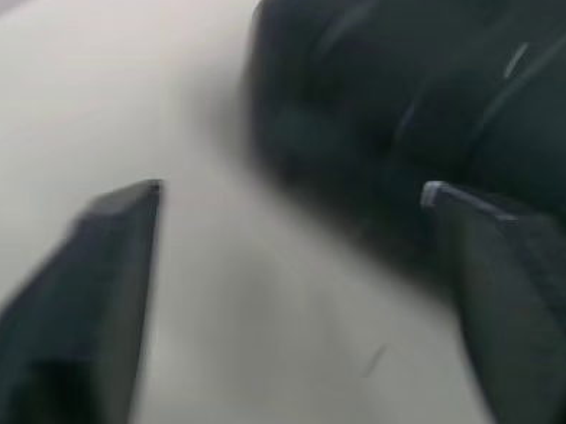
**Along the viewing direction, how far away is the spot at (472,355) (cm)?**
8.9 centimeters

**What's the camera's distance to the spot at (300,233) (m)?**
0.160 meters

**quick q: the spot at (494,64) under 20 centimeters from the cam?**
Yes

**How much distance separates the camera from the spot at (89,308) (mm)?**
66 millimeters

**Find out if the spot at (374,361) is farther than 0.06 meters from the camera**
Yes

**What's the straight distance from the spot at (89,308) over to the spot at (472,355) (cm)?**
5.7 centimeters

